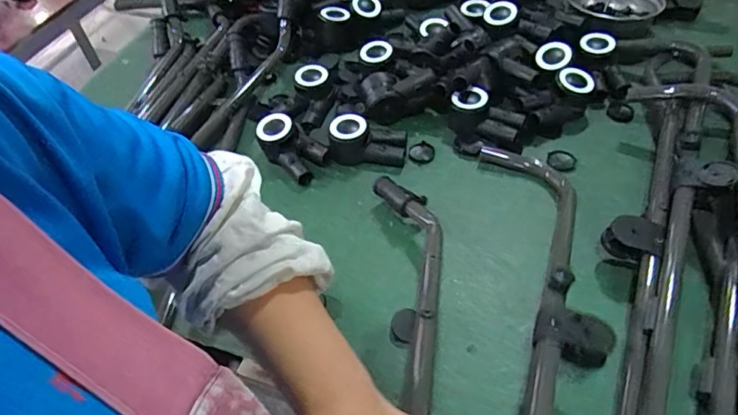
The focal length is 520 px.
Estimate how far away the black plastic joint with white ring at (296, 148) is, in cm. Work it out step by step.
Opposite edges: (263, 116), (321, 165)
Actual size ~ 10.3 cm
Size in pixels = sqrt((321 - 263)**2 + (165 - 116)**2) = 76 px
Distance = focal length * actual size / size in pixels = 520 * 10.3 / 76 = 70.5 cm
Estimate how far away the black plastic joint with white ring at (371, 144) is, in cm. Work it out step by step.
Opposite edges: (328, 138), (406, 142)
Actual size ~ 10.6 cm
Size in pixels = sqrt((406 - 328)**2 + (142 - 138)**2) = 78 px
Distance = focal length * actual size / size in pixels = 520 * 10.6 / 78 = 70.7 cm
